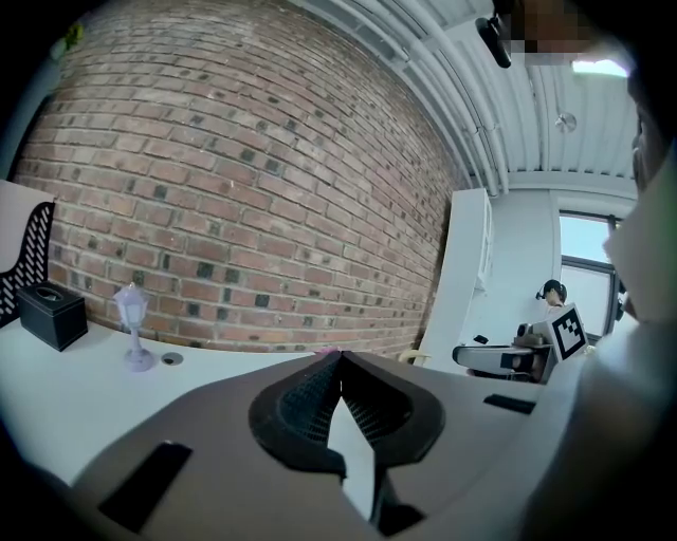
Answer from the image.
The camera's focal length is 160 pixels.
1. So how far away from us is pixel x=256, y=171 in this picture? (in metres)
Its depth is about 0.402 metres.
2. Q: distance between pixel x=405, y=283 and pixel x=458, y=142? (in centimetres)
Estimated: 166.6 centimetres.
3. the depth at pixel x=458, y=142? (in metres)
It's about 1.147 metres away.
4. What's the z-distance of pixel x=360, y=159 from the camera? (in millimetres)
598 millimetres.
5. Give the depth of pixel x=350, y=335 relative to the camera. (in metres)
Its depth is about 0.704 metres.
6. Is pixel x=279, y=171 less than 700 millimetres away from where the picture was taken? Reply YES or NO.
YES
